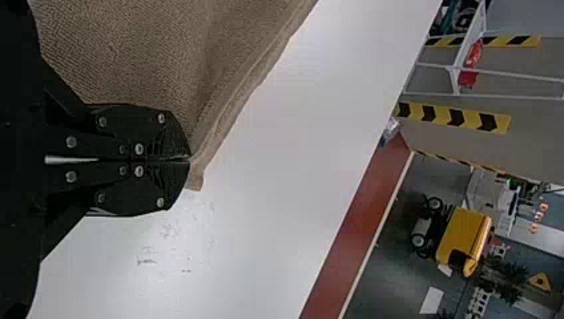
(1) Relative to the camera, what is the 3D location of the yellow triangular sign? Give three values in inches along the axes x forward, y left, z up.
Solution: (117.1, -103.2, -49.6)
